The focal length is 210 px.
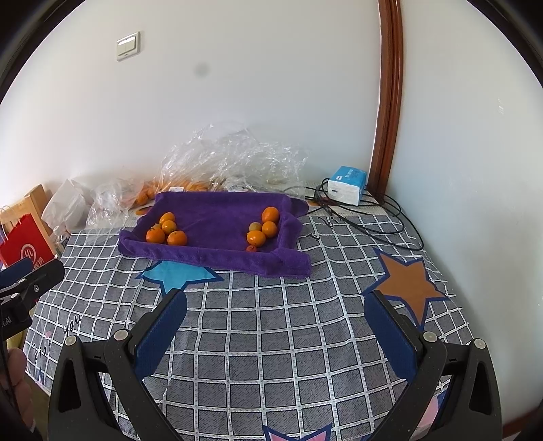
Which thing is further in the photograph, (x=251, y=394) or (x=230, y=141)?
(x=230, y=141)

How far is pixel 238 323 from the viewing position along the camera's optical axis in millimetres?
276

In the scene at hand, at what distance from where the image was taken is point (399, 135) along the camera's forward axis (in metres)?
0.511

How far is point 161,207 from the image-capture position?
1.553 ft

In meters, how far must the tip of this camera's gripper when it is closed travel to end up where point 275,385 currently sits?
0.170

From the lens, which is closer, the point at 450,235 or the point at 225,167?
the point at 450,235

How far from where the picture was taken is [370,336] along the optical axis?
0.795 ft

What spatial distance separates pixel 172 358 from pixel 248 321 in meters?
0.125

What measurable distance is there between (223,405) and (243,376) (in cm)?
4.9

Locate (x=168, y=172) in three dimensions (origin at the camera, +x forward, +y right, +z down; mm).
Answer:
(546, -318, -173)

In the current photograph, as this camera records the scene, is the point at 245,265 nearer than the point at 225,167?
Yes

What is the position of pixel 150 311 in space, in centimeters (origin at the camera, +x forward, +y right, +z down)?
(27.5, -20.1, 12.9)

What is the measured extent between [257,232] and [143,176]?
500 millimetres

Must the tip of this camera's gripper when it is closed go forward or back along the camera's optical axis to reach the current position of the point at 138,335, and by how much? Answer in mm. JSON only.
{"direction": "back", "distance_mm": 66}

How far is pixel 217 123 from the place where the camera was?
1.760 feet

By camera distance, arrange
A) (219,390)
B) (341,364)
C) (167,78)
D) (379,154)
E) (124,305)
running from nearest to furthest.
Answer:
(219,390) → (341,364) → (124,305) → (167,78) → (379,154)

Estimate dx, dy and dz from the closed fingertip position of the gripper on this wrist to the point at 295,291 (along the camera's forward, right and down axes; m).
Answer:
(0.191, 0.030, 0.058)

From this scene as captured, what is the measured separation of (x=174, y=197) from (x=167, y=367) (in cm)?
41.9

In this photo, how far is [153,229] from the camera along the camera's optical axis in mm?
382

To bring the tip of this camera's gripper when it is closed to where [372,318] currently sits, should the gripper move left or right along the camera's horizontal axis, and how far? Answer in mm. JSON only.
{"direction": "right", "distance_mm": 49}

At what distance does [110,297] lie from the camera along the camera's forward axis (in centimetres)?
28.2

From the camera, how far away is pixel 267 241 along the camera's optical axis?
408mm

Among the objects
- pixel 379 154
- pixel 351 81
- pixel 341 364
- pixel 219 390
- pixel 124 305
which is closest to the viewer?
pixel 219 390

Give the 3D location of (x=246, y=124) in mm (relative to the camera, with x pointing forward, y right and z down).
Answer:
(547, -84, -308)

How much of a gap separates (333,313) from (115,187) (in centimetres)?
61.6

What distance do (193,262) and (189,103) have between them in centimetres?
45.6

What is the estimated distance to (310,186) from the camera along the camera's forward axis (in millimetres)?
618
